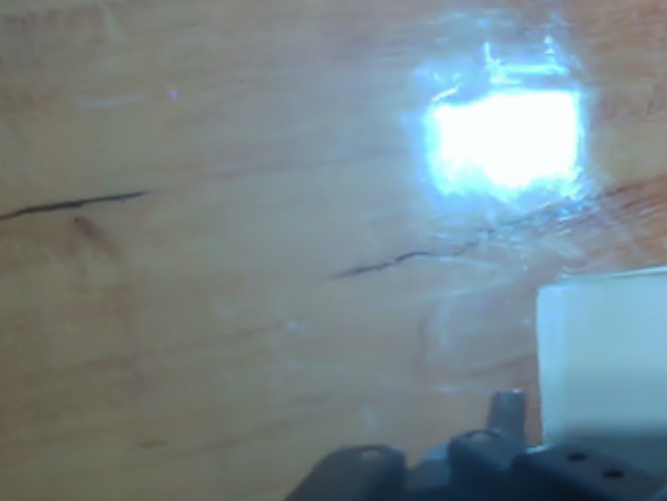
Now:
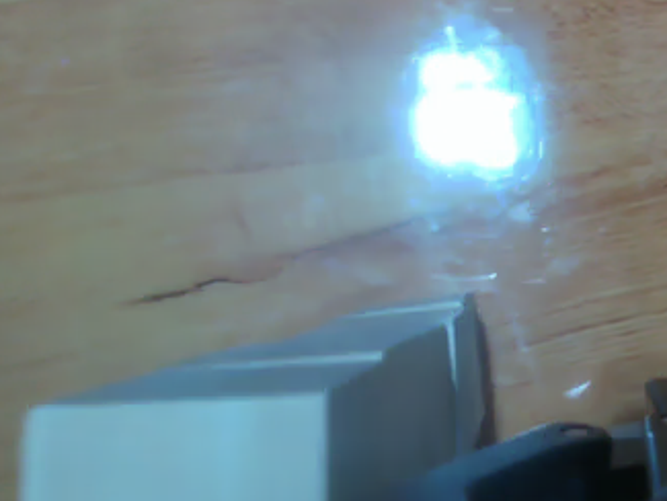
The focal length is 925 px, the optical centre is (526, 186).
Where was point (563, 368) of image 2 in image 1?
out of view
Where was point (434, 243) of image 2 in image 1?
[623, 217]
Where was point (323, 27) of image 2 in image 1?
[512, 11]
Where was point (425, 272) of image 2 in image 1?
[616, 245]
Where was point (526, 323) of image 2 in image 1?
out of view
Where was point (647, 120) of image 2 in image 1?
out of view
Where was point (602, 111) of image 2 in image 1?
out of view
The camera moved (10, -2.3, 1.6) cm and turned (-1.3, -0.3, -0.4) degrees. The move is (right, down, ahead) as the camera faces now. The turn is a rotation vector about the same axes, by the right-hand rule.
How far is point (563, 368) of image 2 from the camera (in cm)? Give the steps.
Match in image 1: out of view, so can't triangulate
Estimated depth ≈ 46.5 cm
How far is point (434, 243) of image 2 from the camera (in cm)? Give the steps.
Match in image 1: (623, 217)
Lens distortion: small
Corrected for the turn = (623, 217) rotated by (1.3, 0.3, 0.4) degrees = (628, 197)
Shift in x = 628 - 434 = 194 px
Pixels from centre = 628 - 526 = 102 px
Depth = (focal length · move right - pixels from centre · move ahead) / shift = (925 · 10 - 102 · 1.6) / 194 = (9250 - 163.2) / 194 = 9086.8 / 194 = 46.8 cm
